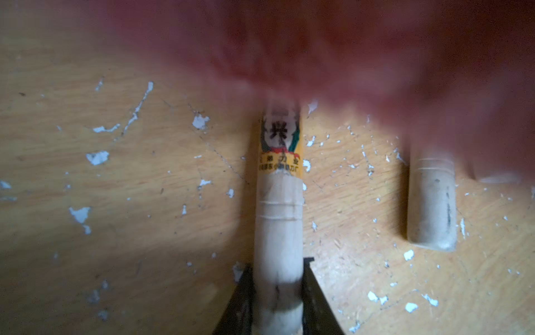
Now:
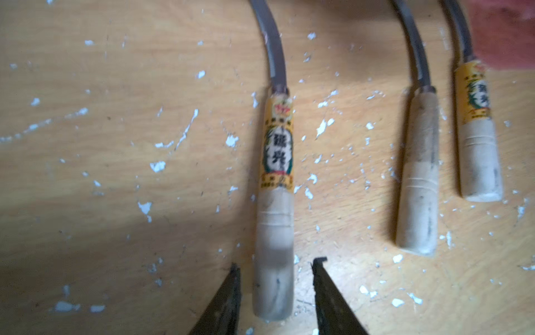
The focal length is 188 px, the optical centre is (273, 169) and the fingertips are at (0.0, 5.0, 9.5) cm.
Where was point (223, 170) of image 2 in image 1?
[190, 159]
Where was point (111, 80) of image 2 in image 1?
[25, 43]
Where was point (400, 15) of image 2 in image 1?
out of view
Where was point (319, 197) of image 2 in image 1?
[315, 188]
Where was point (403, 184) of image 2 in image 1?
[412, 167]
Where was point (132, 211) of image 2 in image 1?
[61, 220]
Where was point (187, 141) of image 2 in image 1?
[139, 123]
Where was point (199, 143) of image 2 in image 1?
[157, 125]
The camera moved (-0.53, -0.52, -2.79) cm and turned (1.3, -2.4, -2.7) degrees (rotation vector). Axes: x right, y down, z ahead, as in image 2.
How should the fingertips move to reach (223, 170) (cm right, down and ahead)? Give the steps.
Same point in image 1: (190, 159)
Lens distortion: small
Without the rotation = (190, 159) rotated by (-1.3, 2.4, 2.7) degrees = (200, 160)
Disparity in x = 200 − 223 = -23 px
Pixels from centre = 200 − 273 = -73 px
Depth = (focal length × move right − pixels from centre × move ahead) / disparity = (188 × (-0.53) − (-73) × (-2.79)) / (-23) = (-99.64 − 203.67) / (-23) = -303.31 / (-23) = 13.2 cm
Right of the camera = (x − centre x) × depth / focal length = (223 − 273) × 13.2 / 188 = -3.5 cm
Down from the camera = (y − centre y) × depth / focal length = (170 − 169) × 13.2 / 188 = 0.1 cm
From the fingertips = (right, down, depth) − fingertips = (-3.5, 0.1, 13.2) − (0.0, 5.0, 9.5) = (-3.5, -4.9, 3.7) cm
Between the fingers? no
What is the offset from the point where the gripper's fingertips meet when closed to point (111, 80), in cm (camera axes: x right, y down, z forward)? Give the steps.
Same point in image 1: (25, 43)
Lens distortion: small
Without the rotation = (25, 43) rotated by (-1.3, 2.4, 2.7) degrees = (54, 45)
Disparity in x = 54 − 111 = -57 px
Pixels from centre = 54 − 273 = -219 px
Depth = (focal length × move right − pixels from centre × move ahead) / disparity = (188 × (-0.53) − (-219) × (-2.79)) / (-57) = (-99.64 − 611.01) / (-57) = -710.65 / (-57) = 12.5 cm
Right of the camera ≈ -10.9 cm
Down from the camera ≈ -5.6 cm
From the fingertips = (right, down, depth) − fingertips = (-10.9, -5.6, 12.5) − (0.0, 5.0, 9.5) = (-10.9, -10.6, 3.0) cm
Between the fingers? no
